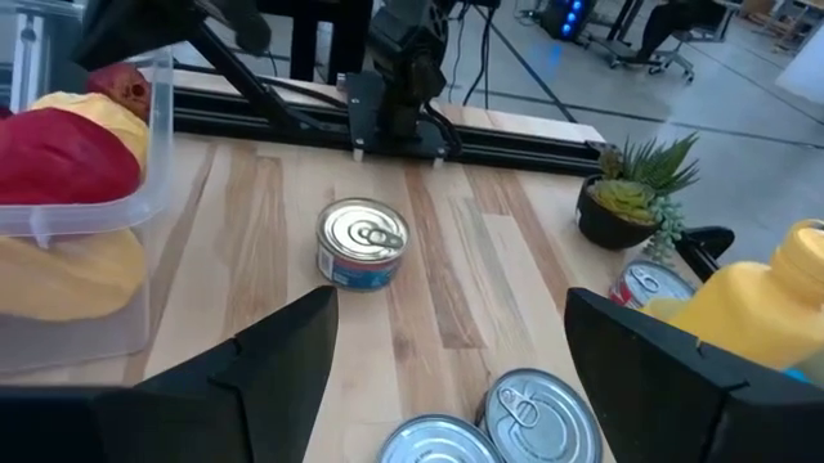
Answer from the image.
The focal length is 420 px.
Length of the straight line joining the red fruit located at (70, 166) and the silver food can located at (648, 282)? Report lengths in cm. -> 48.3
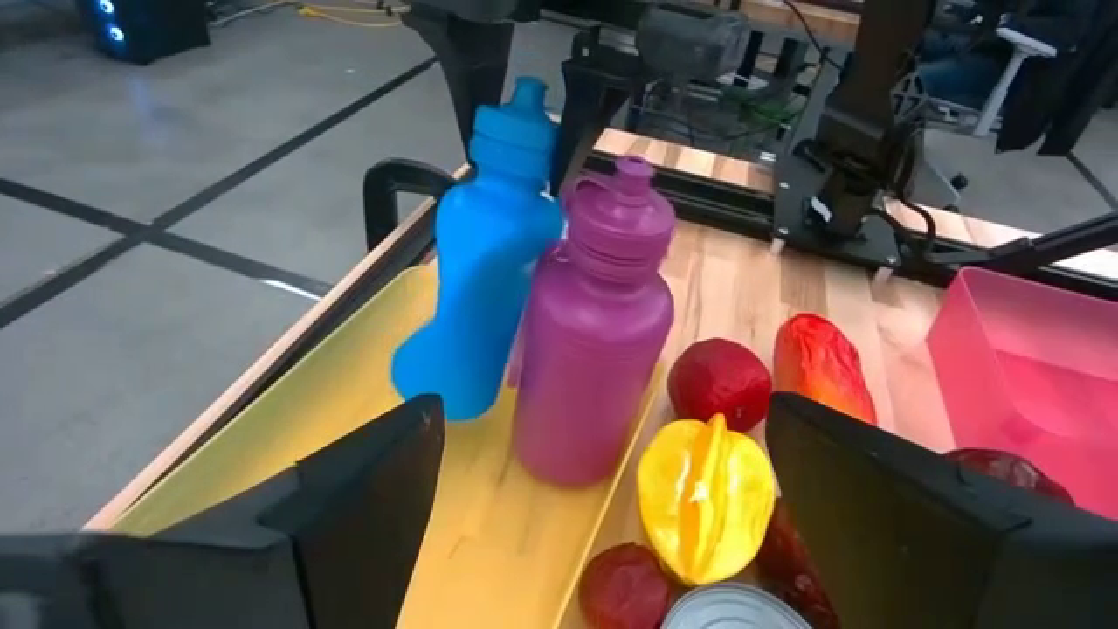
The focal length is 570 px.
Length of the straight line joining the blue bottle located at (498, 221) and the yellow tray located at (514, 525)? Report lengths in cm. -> 17.3
